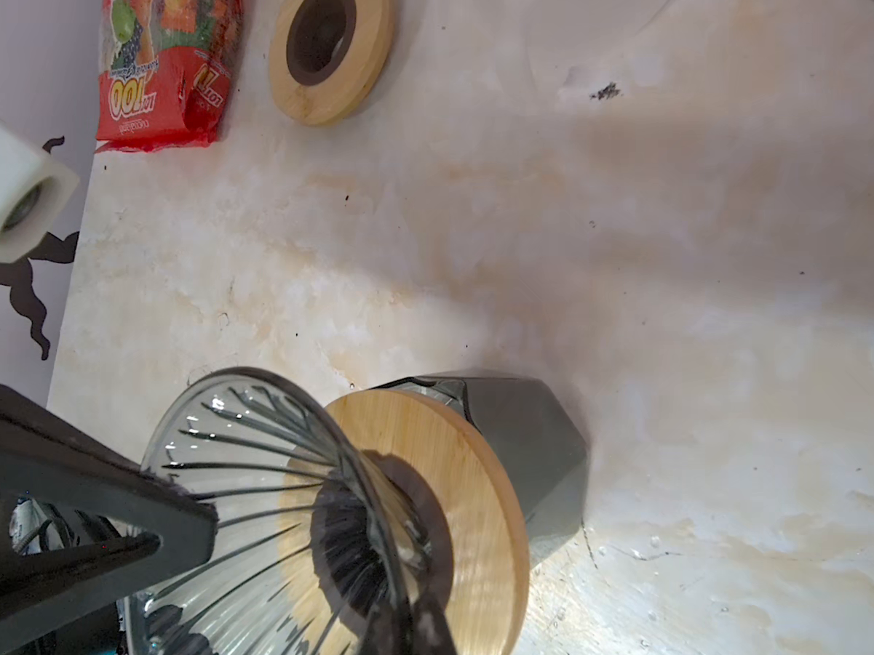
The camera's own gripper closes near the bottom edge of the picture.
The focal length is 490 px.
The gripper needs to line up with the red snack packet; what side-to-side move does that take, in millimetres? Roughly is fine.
175 left
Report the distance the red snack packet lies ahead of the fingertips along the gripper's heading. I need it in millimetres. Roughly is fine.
381
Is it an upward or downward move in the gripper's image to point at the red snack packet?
up
